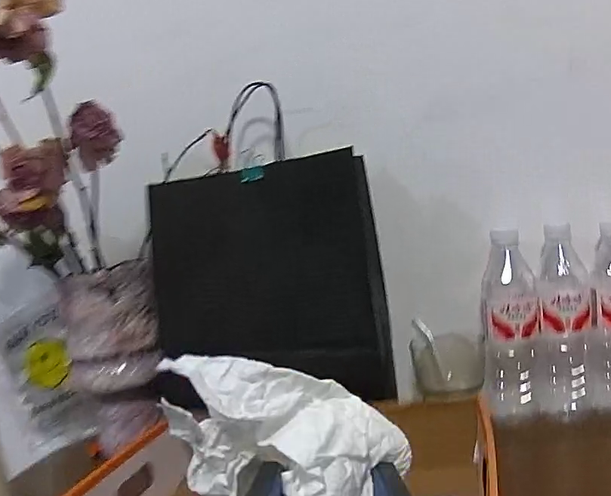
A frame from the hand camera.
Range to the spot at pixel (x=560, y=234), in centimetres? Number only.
57.9
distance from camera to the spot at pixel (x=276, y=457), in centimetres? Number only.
13.1
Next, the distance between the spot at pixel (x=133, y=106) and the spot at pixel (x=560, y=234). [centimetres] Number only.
56.4
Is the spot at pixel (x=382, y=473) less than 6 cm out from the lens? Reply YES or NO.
NO.
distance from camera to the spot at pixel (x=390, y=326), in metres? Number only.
0.669
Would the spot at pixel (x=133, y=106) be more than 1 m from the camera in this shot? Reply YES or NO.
NO.
